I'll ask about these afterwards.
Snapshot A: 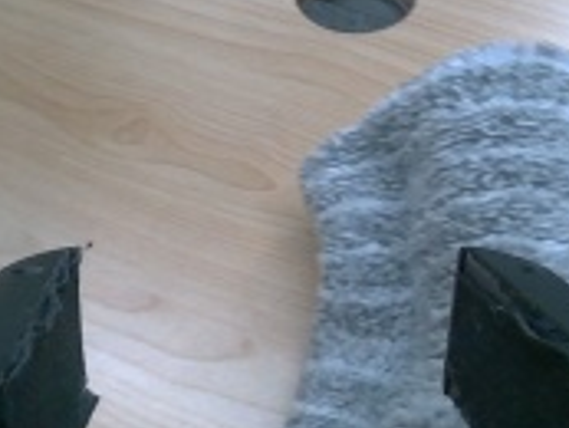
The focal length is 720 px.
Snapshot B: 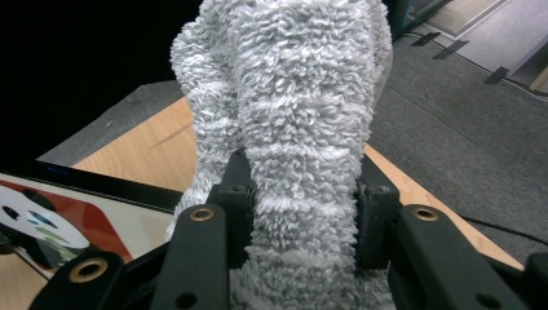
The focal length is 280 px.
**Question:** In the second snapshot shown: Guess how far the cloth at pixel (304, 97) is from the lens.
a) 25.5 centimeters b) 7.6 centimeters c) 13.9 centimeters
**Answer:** b

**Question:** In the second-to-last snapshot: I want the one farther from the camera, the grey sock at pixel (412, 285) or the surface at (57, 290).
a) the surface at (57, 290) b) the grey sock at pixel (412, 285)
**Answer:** b

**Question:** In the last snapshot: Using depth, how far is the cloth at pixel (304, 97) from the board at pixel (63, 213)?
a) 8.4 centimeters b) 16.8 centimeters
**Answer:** b

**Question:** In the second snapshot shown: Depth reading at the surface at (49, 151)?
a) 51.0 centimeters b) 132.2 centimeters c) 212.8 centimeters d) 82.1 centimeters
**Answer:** b

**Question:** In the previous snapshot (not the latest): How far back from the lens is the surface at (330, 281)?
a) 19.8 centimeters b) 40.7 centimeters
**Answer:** a

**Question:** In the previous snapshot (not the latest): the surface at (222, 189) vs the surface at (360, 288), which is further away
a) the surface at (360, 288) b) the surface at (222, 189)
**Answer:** b

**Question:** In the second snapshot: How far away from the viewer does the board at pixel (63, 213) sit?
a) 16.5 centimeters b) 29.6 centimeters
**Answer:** a

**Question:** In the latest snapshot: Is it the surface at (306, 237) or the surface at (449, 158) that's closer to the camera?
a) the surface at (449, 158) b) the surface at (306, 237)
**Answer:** b

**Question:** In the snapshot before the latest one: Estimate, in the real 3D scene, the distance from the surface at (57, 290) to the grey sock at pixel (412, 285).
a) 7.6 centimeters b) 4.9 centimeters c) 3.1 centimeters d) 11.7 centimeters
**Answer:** d

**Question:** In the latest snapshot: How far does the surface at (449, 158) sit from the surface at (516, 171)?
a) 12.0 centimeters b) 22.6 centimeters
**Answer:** b

